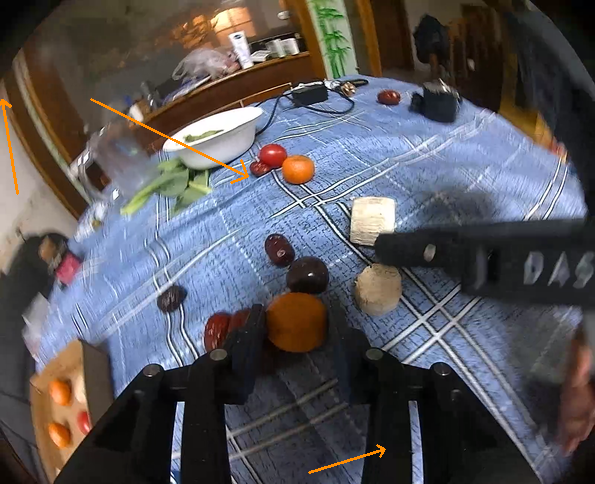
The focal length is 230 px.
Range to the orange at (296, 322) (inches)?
4.3
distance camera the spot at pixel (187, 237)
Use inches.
8.4
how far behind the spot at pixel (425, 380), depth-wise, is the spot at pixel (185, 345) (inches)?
3.3
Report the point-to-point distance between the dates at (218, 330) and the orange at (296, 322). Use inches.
2.2
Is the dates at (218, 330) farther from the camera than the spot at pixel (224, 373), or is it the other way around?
dates at (218, 330)
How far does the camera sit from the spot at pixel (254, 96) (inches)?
27.7
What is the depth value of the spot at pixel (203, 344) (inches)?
5.6
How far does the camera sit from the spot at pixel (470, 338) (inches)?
4.0
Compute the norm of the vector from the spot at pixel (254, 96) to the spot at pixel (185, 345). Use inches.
33.6
